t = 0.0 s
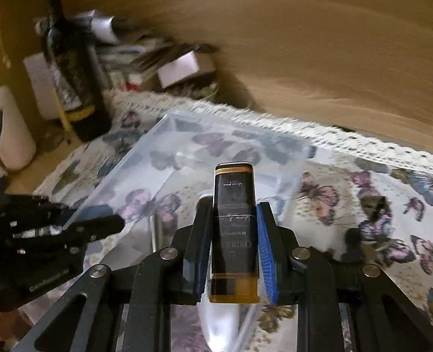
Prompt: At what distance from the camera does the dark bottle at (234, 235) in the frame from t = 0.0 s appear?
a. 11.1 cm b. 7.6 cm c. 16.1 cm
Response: a

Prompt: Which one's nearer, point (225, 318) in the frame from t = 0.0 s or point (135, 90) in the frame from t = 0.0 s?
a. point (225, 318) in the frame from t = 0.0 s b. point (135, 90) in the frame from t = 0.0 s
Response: a

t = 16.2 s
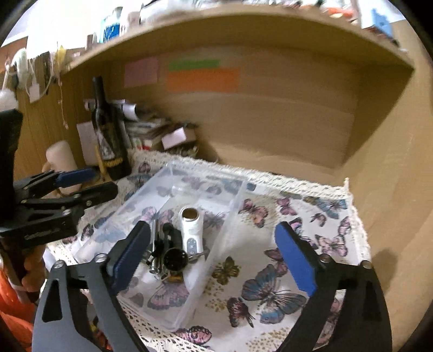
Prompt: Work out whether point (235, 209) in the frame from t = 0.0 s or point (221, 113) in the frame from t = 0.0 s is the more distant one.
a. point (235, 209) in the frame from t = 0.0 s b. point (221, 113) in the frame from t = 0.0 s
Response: b

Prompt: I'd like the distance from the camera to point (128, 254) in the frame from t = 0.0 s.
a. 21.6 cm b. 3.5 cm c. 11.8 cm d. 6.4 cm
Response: a

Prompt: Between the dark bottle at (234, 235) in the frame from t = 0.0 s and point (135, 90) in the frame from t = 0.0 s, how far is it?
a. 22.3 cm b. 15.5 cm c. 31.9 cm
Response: c

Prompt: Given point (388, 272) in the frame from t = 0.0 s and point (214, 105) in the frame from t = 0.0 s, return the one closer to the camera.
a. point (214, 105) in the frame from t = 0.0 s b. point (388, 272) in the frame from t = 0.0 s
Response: b

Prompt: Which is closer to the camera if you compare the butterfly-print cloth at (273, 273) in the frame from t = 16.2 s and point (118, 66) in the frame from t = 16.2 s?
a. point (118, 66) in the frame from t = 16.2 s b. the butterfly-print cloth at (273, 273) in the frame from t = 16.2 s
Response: b

